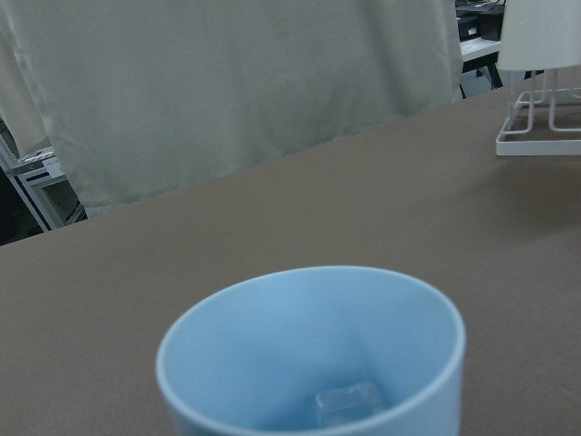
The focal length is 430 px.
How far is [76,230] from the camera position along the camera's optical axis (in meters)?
0.609

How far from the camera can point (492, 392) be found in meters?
0.206

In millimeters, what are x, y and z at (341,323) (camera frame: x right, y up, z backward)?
(21, -44, -178)

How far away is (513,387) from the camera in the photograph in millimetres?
205

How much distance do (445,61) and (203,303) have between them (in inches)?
27.23

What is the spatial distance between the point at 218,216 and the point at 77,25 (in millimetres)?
408

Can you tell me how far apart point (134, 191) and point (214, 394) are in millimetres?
615

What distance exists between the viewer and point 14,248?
60.8cm

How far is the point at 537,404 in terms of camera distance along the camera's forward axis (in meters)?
0.194

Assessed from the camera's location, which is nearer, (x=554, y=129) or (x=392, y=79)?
(x=554, y=129)

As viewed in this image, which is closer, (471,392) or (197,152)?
(471,392)

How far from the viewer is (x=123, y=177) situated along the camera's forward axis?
712 millimetres

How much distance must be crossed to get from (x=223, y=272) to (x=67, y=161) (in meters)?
0.461

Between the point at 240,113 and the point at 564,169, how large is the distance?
483 millimetres

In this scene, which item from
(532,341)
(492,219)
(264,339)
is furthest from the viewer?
(492,219)

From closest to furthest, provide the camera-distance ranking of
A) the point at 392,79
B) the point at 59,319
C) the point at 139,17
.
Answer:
the point at 59,319 → the point at 139,17 → the point at 392,79

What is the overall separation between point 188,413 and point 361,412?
0.270 feet

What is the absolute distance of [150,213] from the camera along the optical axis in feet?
1.902

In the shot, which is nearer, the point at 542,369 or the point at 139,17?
the point at 542,369

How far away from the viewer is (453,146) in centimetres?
46.2

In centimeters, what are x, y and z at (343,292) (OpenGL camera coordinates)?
(2.2, -3.1, -17.6)

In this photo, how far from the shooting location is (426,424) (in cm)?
11.2

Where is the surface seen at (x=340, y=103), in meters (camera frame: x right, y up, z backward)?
(0.085, 0.194, -0.728)
